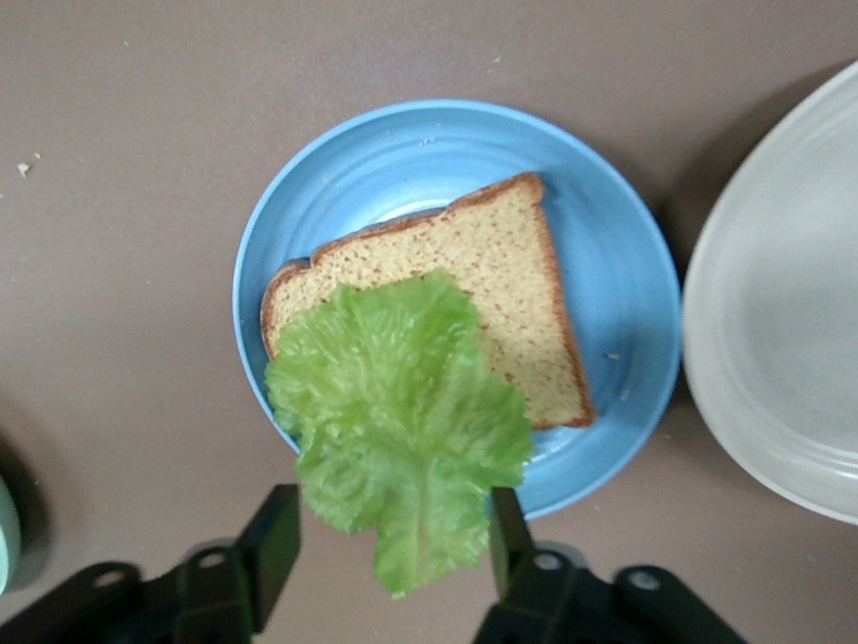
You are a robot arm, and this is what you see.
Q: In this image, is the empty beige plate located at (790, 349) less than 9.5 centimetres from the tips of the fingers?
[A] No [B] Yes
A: A
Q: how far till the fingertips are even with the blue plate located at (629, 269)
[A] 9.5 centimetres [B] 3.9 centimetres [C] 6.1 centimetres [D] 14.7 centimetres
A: C
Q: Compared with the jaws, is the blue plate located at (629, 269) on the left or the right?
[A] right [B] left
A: A
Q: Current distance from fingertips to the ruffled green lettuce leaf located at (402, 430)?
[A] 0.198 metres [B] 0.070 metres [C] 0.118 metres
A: B
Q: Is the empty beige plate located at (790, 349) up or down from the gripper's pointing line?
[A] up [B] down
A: A
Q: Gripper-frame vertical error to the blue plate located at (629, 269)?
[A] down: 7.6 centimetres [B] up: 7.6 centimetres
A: B
